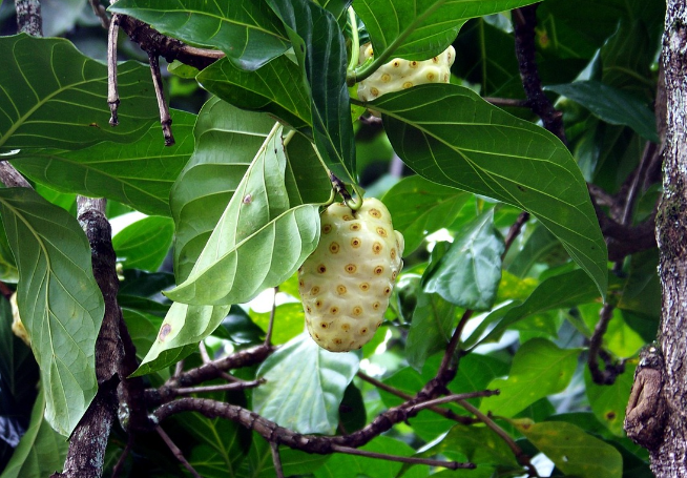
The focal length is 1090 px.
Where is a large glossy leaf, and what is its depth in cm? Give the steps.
Pixel: (497, 162)
Opposite edges: (386, 95), (606, 250)
Apparent size = √((606 − 386)² + (250 − 95)²) = 269 px
True size ≈ 16.0 cm
Distance = focal length × true size ÷ apparent size = 1090 × 16.0 ÷ 269 = 64.8 cm
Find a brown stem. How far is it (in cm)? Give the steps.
Pixel: (403, 458)
Opposite edges: (332, 449), (474, 468)
Apparent size = √((474 − 332)² + (468 − 449)²) = 143 px
True size ≈ 10.7 cm
Distance = focal length × true size ÷ apparent size = 1090 × 10.7 ÷ 143 = 81.6 cm
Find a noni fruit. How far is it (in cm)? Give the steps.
Pixel: (350, 275)
Opposite edges: (331, 350), (370, 199)
Apparent size = √((370 − 331)² + (350 − 199)²) = 156 px
True size ≈ 9.6 cm
Distance = focal length × true size ÷ apparent size = 1090 × 9.6 ÷ 156 = 67.1 cm
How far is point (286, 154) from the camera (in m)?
0.692
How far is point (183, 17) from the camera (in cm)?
57.8
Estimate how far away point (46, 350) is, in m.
0.699
